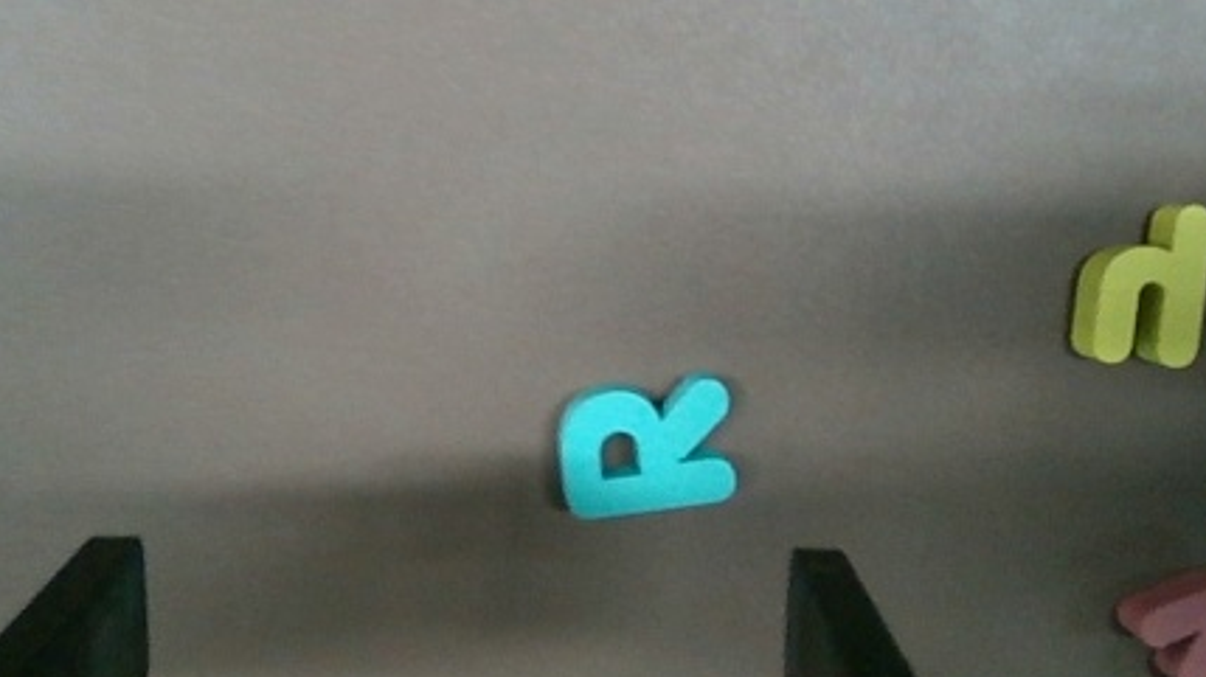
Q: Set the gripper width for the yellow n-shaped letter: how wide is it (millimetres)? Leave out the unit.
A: 24
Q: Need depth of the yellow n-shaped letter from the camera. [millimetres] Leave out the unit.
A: 219
